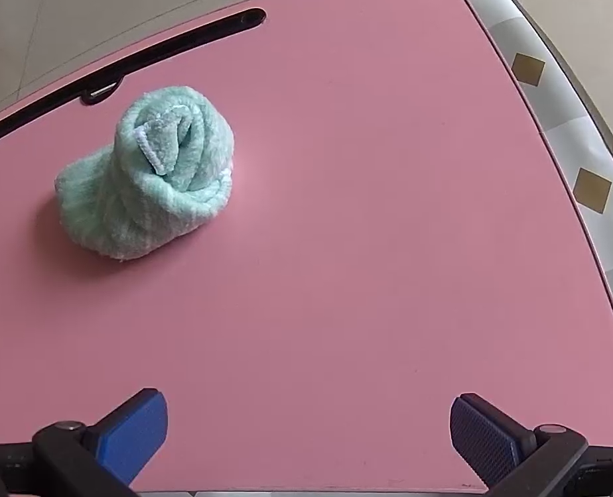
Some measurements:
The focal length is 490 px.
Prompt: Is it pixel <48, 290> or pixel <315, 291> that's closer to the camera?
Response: Pixel <315, 291> sits closer.

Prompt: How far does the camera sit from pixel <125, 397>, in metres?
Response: About 0.263 m from the camera.

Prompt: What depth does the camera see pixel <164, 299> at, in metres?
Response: Its depth is about 0.281 m.

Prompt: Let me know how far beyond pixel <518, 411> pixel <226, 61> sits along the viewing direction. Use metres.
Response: Pixel <226, 61> sits 0.137 m further back.

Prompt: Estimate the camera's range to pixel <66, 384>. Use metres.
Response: Pixel <66, 384> sits about 0.276 m away.

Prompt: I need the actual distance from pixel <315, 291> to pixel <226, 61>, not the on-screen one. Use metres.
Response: My estimate is 0.196 m.

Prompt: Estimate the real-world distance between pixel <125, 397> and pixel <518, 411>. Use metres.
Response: Roughly 0.213 m.

